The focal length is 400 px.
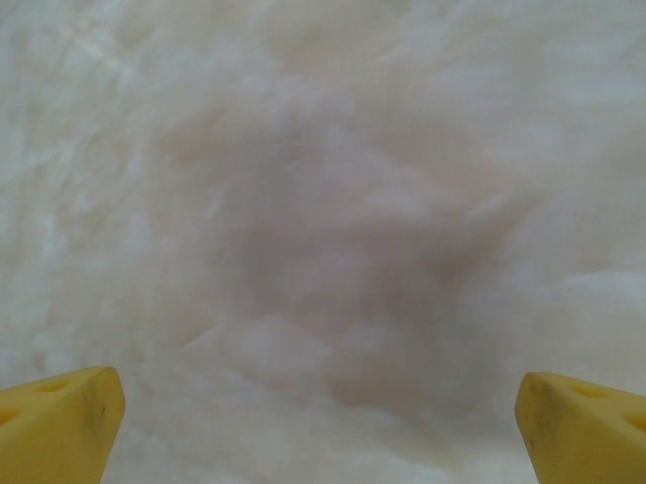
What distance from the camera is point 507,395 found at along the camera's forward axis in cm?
13.2

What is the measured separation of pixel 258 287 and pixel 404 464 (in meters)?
0.089

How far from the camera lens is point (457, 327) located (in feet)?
0.463

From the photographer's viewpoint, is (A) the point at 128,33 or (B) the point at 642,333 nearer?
(B) the point at 642,333

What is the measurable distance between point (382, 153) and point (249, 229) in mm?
67

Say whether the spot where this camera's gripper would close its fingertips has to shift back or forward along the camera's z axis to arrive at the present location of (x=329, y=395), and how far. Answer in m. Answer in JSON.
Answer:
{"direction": "forward", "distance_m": 0.060}

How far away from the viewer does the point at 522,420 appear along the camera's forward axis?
92 mm

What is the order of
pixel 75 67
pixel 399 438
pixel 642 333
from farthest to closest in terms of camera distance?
pixel 75 67
pixel 399 438
pixel 642 333

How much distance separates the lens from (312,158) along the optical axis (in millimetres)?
175

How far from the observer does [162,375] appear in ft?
0.607

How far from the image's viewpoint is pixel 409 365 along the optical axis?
145 millimetres

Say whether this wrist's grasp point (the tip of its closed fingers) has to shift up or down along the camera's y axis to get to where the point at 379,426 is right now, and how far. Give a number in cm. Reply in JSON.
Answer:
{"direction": "down", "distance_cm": 3.2}

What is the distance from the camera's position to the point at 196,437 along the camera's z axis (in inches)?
6.79

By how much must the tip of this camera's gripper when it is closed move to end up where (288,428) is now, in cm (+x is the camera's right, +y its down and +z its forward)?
(-1.2, 3.9, 6.4)

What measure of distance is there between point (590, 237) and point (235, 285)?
0.138 meters

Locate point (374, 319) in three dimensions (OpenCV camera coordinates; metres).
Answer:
(0.023, 0.028, 0.153)

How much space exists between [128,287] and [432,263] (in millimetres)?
150

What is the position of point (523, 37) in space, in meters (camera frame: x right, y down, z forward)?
(0.079, -0.079, 0.150)

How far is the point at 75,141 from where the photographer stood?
0.238 meters

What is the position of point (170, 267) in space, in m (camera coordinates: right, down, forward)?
(-0.072, 0.011, 0.195)

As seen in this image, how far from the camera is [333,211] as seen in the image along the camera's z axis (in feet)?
0.548

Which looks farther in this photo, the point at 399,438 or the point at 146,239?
the point at 146,239

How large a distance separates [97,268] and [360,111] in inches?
6.30

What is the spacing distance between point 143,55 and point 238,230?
130 millimetres

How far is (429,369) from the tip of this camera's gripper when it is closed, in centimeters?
6.4

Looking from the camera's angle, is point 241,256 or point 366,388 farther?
point 241,256

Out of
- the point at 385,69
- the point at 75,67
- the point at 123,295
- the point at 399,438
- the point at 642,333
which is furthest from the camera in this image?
the point at 75,67
